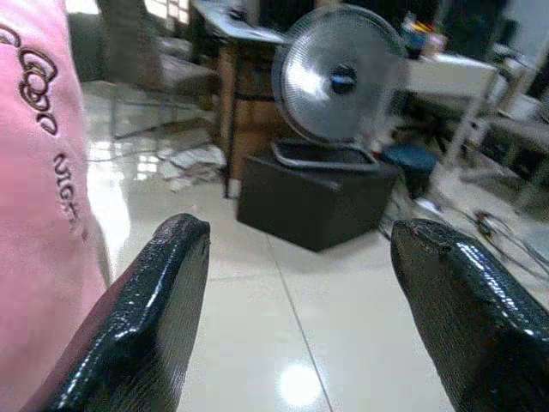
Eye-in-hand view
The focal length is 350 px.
Say the depth of point column 352, row 17. Roughly is fine. Reply in plain English. -> Roughly 107 centimeters from the viewpoint.
If I'm looking through this camera, how far away is point column 407, row 233? Roughly is fine. Reply in plain English. -> 9 centimeters from the camera.
Give me the depth of point column 70, row 285. Roughly is fine. Reply in plain English. -> Roughly 25 centimeters from the viewpoint.
